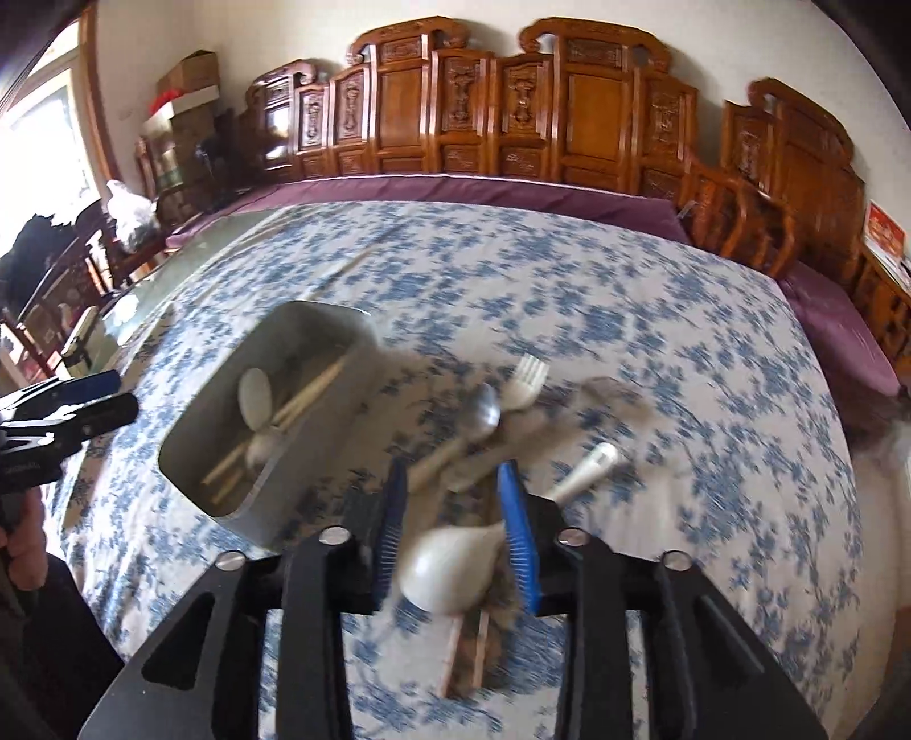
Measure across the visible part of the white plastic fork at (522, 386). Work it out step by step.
Actual span ~ 5.3 cm
Edges: (508, 411), (540, 359)
Apparent span = sqrt((540 - 508)**2 + (411 - 359)**2) = 61 px
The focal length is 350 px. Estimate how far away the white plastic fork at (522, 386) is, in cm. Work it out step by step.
Distance from the camera = focal length * actual span / apparent span = 350 * 5.3 / 61 = 30.4 cm
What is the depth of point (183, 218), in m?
1.196
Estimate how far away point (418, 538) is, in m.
0.217
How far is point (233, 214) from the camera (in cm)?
77.4
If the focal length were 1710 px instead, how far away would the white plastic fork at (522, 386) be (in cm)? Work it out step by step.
Distance from the camera = focal length * actual span / apparent span = 1710 * 5.3 / 61 = 148.6 cm
